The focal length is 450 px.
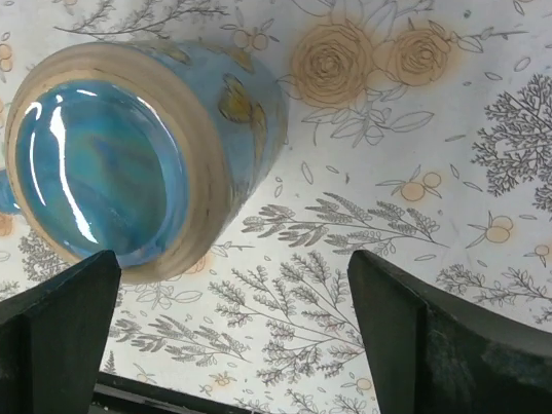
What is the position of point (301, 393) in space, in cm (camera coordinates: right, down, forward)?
(1.6, 12.5, 29.9)

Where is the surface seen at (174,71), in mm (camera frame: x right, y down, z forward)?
(-32, -43, 138)

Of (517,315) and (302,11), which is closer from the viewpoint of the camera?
(302,11)

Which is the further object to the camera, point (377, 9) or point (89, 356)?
point (377, 9)

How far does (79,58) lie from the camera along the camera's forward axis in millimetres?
132

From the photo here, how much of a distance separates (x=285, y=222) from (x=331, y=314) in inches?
2.55

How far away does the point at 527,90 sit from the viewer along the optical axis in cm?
21.4

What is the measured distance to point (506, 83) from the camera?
21.4cm

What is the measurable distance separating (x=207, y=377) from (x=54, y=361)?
234 millimetres

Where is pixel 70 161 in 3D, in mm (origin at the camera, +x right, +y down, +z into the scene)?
(-67, -15, 139)

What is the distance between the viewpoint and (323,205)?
251 mm

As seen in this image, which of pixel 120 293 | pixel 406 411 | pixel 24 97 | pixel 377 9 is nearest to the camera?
pixel 406 411

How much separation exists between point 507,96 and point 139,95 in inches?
6.80

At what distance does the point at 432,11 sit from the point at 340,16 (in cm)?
4.1

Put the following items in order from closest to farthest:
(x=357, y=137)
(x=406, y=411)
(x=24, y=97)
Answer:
(x=406, y=411) → (x=24, y=97) → (x=357, y=137)

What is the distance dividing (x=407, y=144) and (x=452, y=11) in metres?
0.06

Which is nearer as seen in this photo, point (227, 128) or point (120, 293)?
point (227, 128)

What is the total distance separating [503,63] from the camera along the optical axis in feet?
0.69

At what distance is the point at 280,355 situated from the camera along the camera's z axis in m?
0.29

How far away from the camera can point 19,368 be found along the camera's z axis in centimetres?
7.8

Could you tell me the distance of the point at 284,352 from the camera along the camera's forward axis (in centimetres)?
29.0

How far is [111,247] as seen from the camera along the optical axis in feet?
0.48

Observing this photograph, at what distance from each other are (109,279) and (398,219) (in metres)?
0.16
